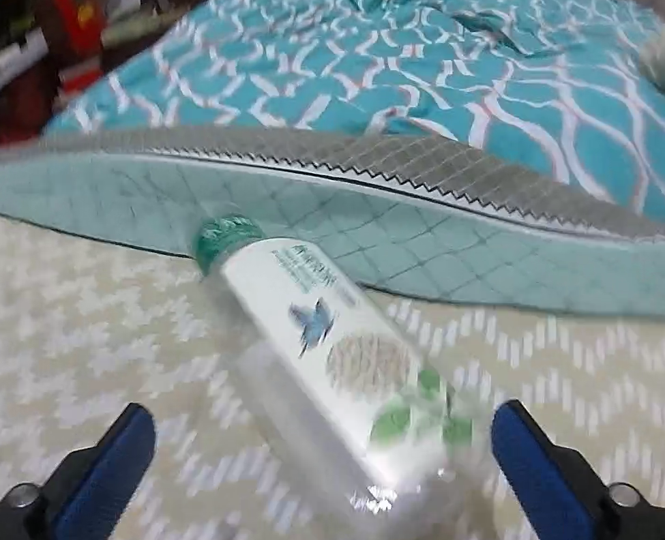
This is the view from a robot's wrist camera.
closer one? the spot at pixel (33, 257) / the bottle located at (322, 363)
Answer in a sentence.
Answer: The bottle located at (322, 363) is the nearer one.
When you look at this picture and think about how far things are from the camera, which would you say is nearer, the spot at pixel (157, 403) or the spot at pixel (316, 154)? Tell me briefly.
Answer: Looks like the spot at pixel (157, 403).
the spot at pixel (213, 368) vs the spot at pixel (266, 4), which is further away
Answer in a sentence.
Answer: The spot at pixel (266, 4) is farther.
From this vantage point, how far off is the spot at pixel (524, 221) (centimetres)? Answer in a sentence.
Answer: It's about 26 centimetres away.
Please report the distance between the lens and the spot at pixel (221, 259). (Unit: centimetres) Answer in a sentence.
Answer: The camera is 19 centimetres from the spot at pixel (221, 259).
